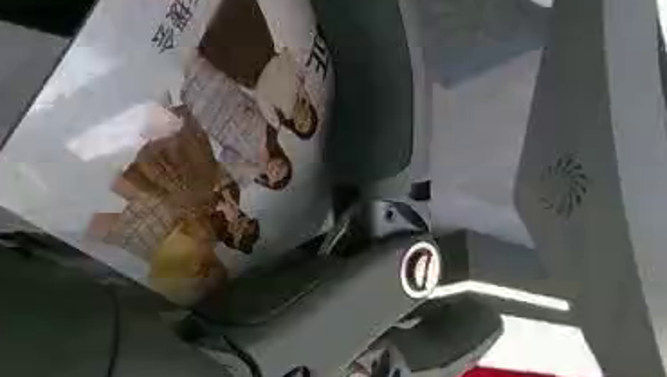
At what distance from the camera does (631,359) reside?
1.09 meters

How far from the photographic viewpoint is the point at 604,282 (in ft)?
3.78

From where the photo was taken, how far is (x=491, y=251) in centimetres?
302.3

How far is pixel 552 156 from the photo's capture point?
1.26 metres
